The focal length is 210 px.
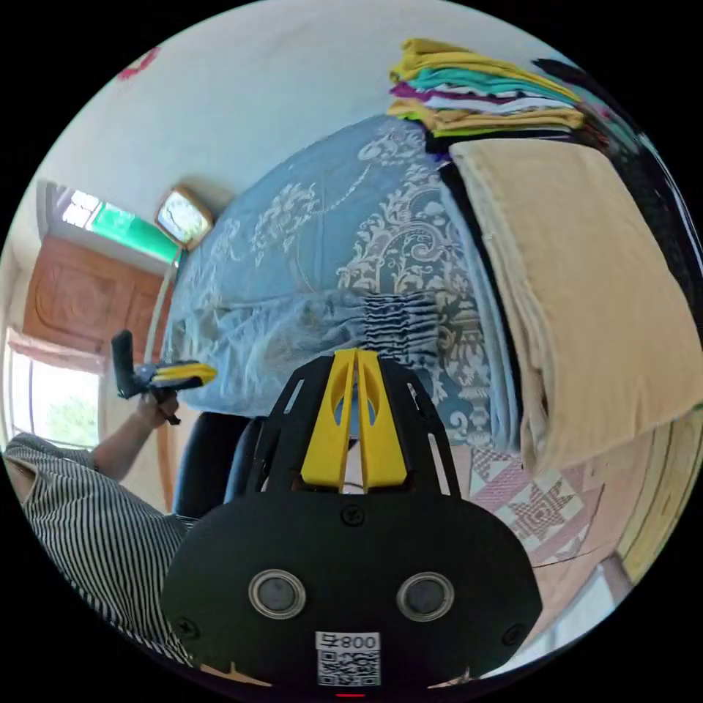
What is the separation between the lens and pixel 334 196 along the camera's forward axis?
45.9 cm

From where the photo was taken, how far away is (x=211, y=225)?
94.9 centimetres

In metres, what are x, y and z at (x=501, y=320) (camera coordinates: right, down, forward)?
(0.203, -0.048, 0.232)

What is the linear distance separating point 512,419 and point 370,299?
26.2 cm

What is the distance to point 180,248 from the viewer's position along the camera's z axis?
3.497 feet

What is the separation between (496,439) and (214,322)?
2.709 ft

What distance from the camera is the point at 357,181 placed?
41.8 cm

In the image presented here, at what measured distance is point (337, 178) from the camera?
466 mm

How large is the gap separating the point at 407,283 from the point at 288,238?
396 mm

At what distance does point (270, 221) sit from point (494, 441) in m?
0.847

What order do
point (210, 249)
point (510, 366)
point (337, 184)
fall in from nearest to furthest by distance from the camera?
1. point (510, 366)
2. point (337, 184)
3. point (210, 249)

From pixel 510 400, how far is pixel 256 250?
774 mm

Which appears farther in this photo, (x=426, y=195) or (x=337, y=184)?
(x=337, y=184)

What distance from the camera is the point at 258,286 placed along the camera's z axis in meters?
0.550

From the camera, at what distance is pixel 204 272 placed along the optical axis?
84.2 centimetres

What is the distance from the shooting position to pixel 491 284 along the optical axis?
0.784 feet

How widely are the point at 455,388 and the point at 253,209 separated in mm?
984

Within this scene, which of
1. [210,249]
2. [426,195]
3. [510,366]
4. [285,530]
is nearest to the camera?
[285,530]

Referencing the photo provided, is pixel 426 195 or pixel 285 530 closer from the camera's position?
pixel 285 530

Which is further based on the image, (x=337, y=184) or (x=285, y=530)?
(x=337, y=184)

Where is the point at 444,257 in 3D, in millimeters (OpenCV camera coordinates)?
(160, -167, 305)

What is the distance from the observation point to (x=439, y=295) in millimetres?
301

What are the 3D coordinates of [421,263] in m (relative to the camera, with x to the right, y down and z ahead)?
(0.122, -0.159, 0.321)
